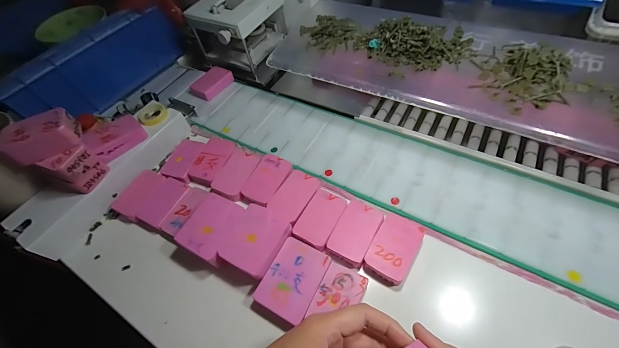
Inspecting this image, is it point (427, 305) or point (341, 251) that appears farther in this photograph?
point (427, 305)

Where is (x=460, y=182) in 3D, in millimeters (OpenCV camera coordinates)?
(194, 10, 357)

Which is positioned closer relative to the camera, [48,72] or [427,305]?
[48,72]

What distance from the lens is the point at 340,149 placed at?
407 mm

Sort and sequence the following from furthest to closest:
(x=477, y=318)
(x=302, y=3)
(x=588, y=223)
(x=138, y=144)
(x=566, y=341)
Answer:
(x=477, y=318) → (x=566, y=341) → (x=302, y=3) → (x=138, y=144) → (x=588, y=223)

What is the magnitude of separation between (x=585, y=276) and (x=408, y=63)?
297mm

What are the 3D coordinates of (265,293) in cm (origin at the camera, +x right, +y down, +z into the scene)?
(-4.6, 12.6, 29.5)

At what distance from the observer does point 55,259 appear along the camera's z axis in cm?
36.3

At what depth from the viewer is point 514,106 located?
0.977ft

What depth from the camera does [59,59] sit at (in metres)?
0.437

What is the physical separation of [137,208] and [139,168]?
0.210ft

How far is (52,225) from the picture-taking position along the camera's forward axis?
1.151 ft

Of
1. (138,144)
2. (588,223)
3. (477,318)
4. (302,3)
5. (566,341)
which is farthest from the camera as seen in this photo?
(477,318)

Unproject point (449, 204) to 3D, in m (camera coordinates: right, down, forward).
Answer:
(0.172, 0.037, 0.343)

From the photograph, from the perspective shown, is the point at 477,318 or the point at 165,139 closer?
the point at 165,139

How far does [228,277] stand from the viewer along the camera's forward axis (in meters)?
0.329

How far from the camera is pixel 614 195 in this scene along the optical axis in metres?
0.332

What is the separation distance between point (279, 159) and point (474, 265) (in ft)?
1.958

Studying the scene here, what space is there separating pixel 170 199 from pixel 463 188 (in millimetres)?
384

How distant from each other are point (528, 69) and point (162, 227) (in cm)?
46.5

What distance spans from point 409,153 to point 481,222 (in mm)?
124

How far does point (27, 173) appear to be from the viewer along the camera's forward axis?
0.359 m

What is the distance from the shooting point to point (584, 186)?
0.344m
